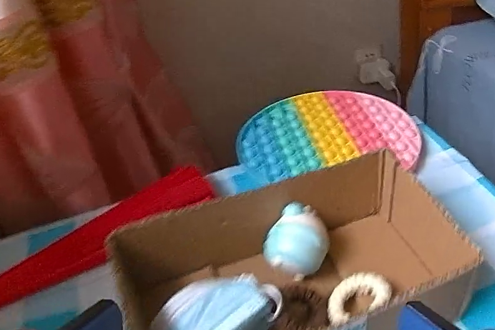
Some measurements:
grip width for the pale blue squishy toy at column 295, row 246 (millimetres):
45
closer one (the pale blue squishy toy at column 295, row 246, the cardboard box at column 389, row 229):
pale blue squishy toy
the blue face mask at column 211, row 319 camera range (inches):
11.4
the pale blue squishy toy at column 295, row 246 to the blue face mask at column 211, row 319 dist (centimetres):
8.2
